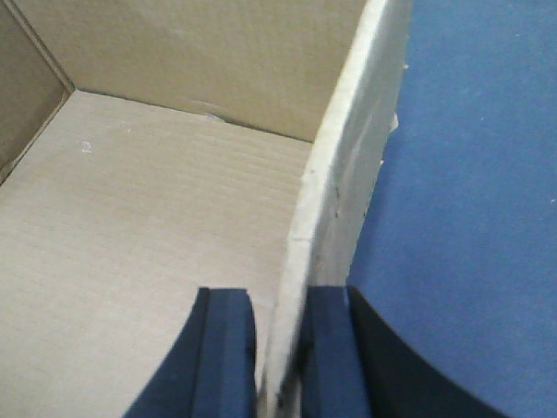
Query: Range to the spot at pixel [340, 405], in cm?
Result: 7.6 centimetres
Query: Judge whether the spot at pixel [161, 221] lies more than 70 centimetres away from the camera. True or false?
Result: False
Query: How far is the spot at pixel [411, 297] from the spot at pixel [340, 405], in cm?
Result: 39.6 centimetres
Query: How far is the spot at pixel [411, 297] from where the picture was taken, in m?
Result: 0.449 metres
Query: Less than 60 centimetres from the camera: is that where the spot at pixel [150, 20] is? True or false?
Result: True
